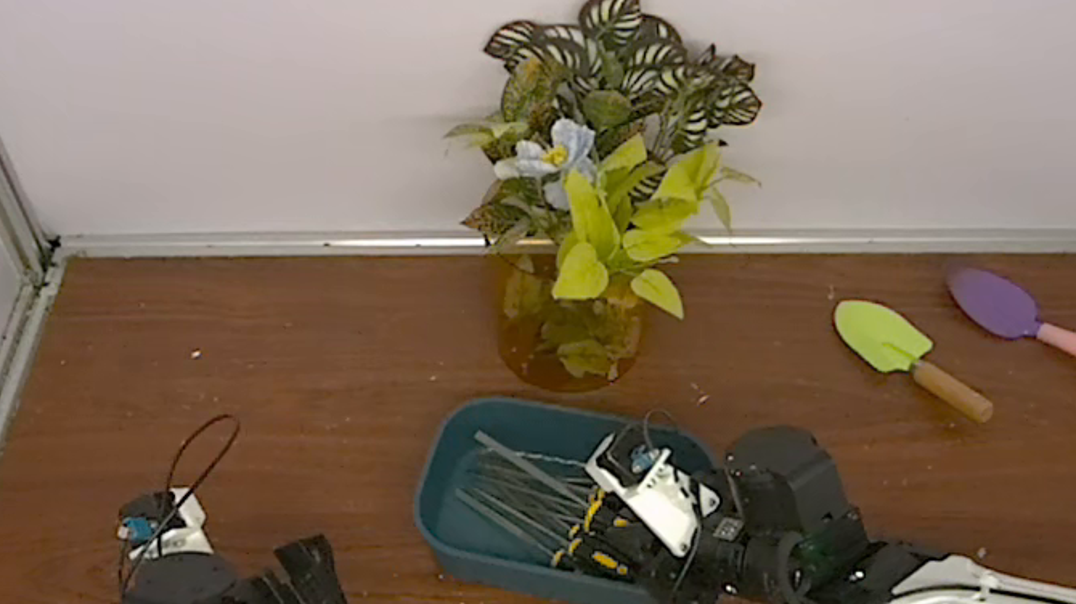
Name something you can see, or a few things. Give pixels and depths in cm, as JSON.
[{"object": "green trowel wooden handle", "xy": [893, 344], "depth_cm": 115.3}, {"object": "amber glass vase", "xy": [574, 347], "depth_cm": 112.0}, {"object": "artificial plant bouquet", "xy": [607, 129], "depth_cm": 106.0}, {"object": "purple trowel pink handle", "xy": [986, 297], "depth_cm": 119.0}]
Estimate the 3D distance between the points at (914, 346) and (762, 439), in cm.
47.5
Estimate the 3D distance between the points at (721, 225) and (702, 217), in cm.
3.5
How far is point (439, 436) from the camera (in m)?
1.004
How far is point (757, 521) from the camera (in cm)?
73.2
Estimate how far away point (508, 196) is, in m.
1.048
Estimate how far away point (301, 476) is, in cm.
110.4
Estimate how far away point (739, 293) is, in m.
1.199
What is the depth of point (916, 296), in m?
1.193
